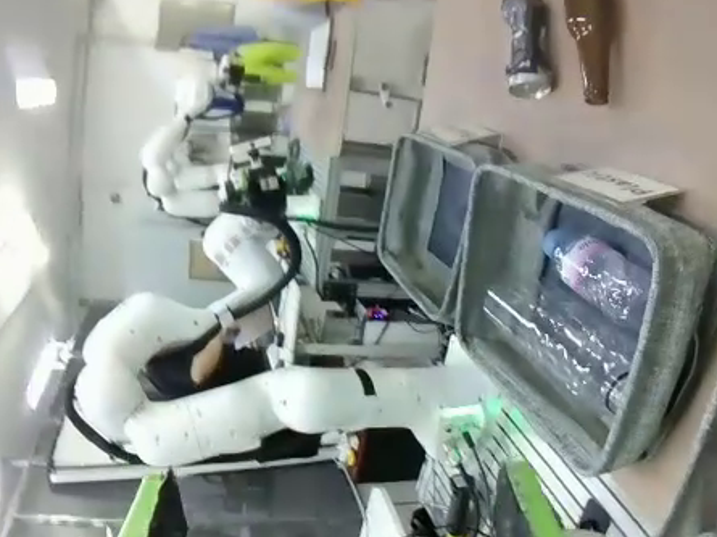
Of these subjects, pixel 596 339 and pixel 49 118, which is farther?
pixel 49 118

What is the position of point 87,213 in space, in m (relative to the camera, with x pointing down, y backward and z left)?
(-0.564, -5.163, 2.560)

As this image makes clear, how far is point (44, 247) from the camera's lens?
4.177 metres

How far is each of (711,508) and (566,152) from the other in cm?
42.3

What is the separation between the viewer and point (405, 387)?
103.9cm

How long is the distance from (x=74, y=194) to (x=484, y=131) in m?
5.086

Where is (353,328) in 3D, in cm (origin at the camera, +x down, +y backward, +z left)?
(26.9, -264.1, 2.1)

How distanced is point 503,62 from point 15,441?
3.776 m

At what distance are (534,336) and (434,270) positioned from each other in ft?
0.997

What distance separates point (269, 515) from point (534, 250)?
363.4 cm

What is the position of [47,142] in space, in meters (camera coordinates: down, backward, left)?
(-1.073, -4.229, 2.494)

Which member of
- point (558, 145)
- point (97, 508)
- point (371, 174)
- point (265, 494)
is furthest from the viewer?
point (265, 494)

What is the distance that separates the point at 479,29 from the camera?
853mm

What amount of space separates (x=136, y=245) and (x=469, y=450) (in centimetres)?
491.2

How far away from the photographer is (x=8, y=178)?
134.26 inches

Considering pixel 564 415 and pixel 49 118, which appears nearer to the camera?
pixel 564 415

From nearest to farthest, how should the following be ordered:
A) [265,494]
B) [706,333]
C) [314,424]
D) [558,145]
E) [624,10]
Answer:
[706,333] < [624,10] < [558,145] < [314,424] < [265,494]

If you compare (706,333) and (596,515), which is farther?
(596,515)

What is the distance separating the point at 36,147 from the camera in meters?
3.957

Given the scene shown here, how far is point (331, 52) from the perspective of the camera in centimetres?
234.9

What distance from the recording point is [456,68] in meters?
0.930

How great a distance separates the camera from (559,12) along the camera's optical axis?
2.128 feet

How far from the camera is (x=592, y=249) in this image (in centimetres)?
53.6
